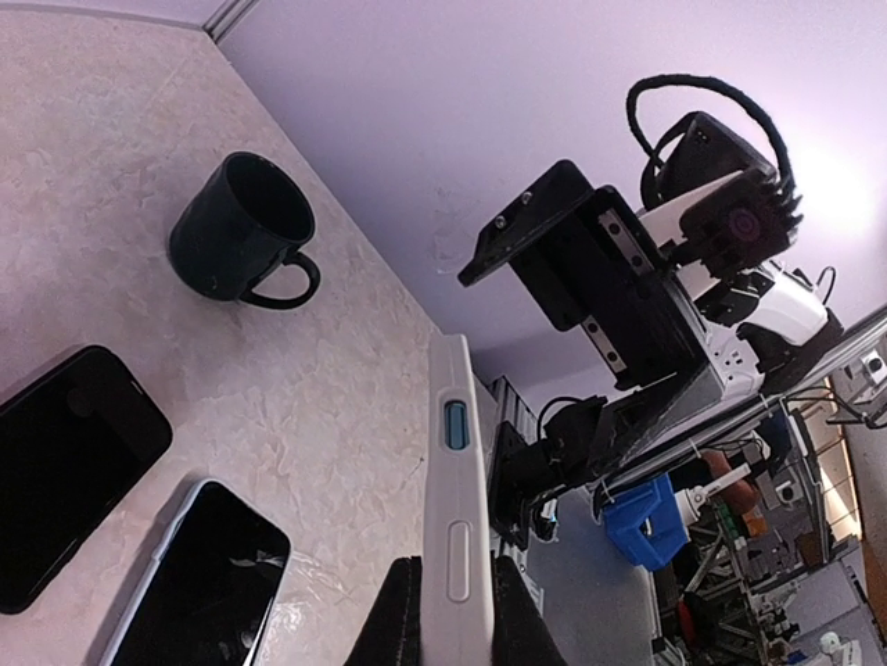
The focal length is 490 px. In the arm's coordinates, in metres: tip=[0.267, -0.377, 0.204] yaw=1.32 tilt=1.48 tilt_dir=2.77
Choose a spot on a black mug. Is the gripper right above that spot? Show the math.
Black mug: at (247, 225)
Spot straight below the gripper: (136, 660)
Gap right in the picture ≈ -0.071 m (as if seen from straight overhead; perspective puts the point's pixel right of the landing spot)
Gap up in the picture ≈ 0.243 m
Picture right, in the arm's axes = (cos(yaw), sin(yaw)) = (cos(1.32), sin(1.32)) = (0.248, 0.969)
Picture up, in the arm's axes = (-sin(yaw), cos(yaw)) = (-0.969, 0.248)
Move = gap right × picture right + gap up × picture up = -0.071 × (0.248, 0.969) + 0.243 × (-0.969, 0.248) = (-0.253, -0.009) m
New position = tip + move = (0.267, -0.377) + (-0.253, -0.009) = (0.014, -0.386) m
Length of the move = √((-0.253)² + (-0.009)²) = 0.253 m
Lined up (within 0.02 m)? 0.253 ≥ 0.02, so no
